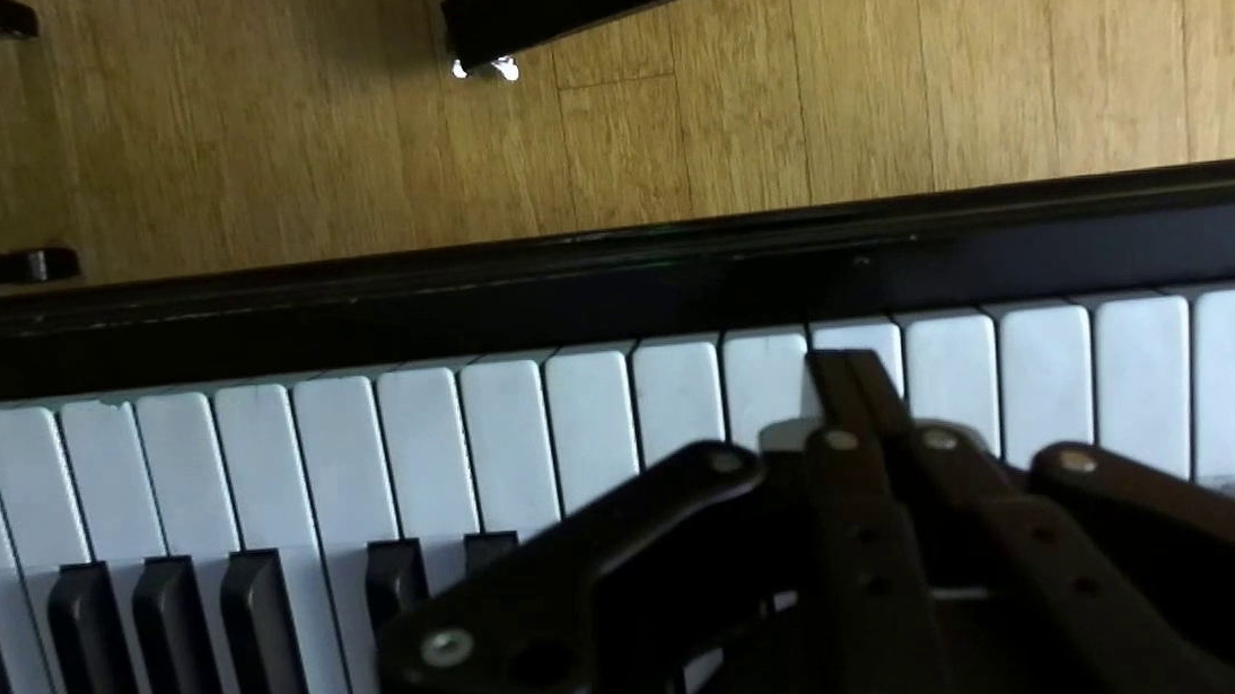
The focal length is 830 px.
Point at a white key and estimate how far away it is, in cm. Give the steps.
Pixel: (587, 379)
Edges: (551, 430), (632, 425)
Span in pixels = sqrt((632 - 551)^2 + (430 - 425)^2) = 81 px
True span ≈ 2.2 cm
Distance = focal length * true span / span in pixels = 830 * 2.2 / 81 = 22.5 cm
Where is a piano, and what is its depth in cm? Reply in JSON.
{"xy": [242, 430], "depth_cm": 23.1}
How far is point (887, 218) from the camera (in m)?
0.240
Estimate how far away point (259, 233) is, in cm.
102.3
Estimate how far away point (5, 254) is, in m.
0.994
